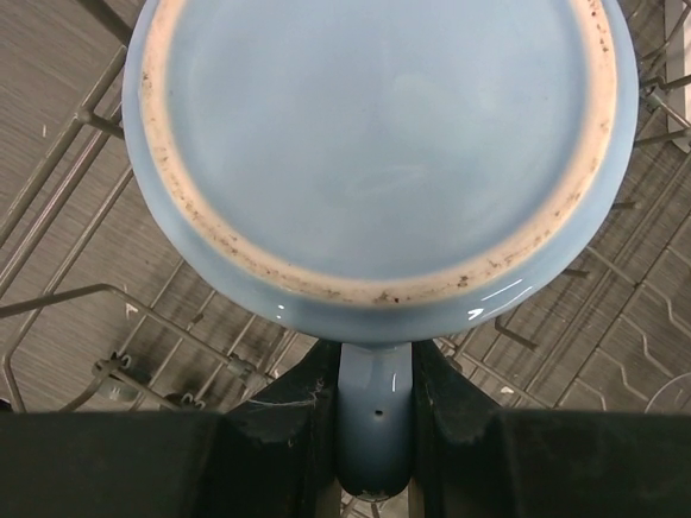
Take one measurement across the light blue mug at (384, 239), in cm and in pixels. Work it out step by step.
Physical size ≈ 7.7 cm
Edges: (170, 239), (589, 239)
Size in pixels = 589 − 170 = 419 px
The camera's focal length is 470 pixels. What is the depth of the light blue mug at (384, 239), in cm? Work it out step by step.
Depth = focal length × physical size / size in pixels = 470 × 7.7 / 419 = 8.6 cm
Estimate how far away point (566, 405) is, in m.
0.368
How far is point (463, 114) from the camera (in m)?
0.083
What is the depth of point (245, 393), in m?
0.323
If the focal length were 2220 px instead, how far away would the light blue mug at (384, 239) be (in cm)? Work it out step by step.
Depth = focal length × physical size / size in pixels = 2220 × 7.7 / 419 = 40.8 cm
